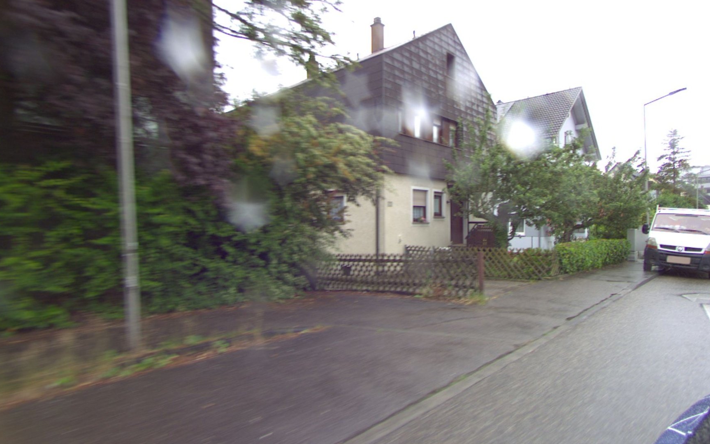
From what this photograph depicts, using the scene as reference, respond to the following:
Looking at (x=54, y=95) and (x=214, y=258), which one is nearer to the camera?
(x=54, y=95)

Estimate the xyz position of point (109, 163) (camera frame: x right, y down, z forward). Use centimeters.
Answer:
(-383, -87, 636)

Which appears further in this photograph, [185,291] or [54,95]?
[185,291]

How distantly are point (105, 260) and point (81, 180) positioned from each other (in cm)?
119

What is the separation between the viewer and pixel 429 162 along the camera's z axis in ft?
49.9

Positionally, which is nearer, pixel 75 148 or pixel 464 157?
pixel 75 148

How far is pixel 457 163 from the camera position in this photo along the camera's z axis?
14.8 metres

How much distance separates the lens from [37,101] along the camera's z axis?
4510 mm

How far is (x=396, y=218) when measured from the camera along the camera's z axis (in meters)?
14.0

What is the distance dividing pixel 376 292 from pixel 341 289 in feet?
4.31

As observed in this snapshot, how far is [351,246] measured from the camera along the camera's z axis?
14.6 metres

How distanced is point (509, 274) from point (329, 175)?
6576 mm

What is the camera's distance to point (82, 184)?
542 cm

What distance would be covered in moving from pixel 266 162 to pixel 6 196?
368 centimetres

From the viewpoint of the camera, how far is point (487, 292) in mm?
8717

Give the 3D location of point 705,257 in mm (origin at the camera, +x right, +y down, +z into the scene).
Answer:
(10732, 1041, 12559)

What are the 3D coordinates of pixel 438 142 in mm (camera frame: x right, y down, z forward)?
(3197, -2927, 15640)

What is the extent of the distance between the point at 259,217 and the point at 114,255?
2.32 meters

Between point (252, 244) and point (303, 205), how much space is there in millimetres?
1458

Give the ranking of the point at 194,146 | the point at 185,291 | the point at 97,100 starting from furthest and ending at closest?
the point at 185,291 > the point at 194,146 > the point at 97,100

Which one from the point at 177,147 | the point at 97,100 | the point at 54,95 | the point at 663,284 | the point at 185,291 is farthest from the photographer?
the point at 663,284

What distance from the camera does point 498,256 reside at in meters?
13.7

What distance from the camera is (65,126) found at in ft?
16.2
